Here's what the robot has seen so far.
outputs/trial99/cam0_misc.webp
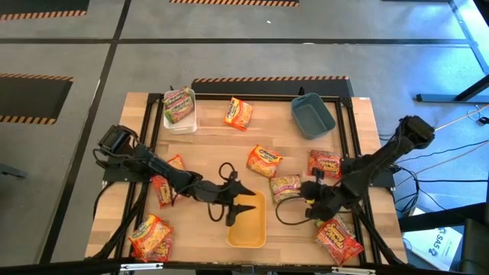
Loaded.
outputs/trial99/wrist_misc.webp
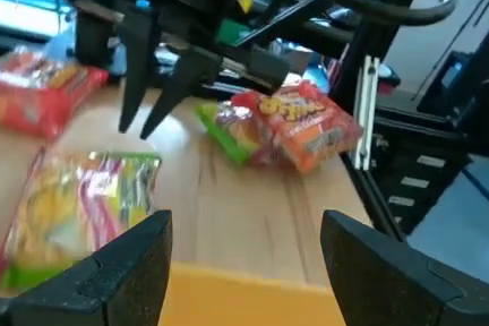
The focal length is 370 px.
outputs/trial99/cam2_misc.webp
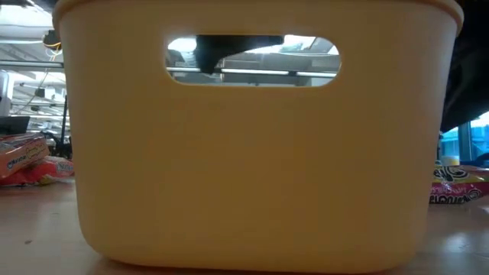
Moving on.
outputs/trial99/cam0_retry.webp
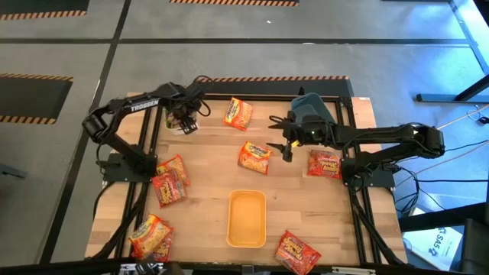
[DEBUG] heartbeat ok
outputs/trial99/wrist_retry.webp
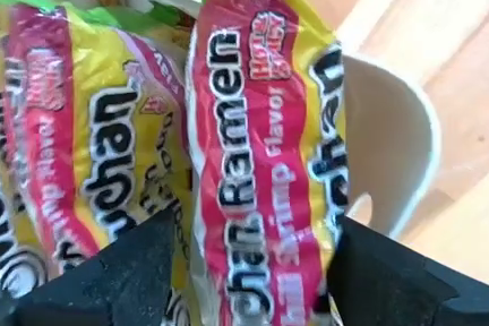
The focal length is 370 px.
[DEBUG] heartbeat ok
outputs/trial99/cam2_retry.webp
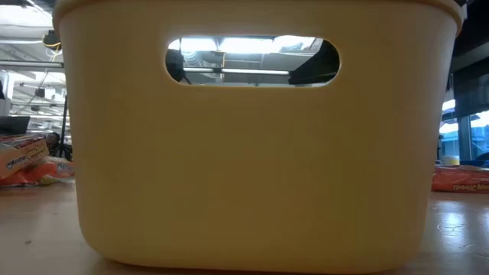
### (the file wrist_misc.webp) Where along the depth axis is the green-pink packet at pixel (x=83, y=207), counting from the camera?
10.4 inches

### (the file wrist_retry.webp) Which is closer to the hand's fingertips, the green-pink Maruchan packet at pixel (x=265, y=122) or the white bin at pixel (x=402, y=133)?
the green-pink Maruchan packet

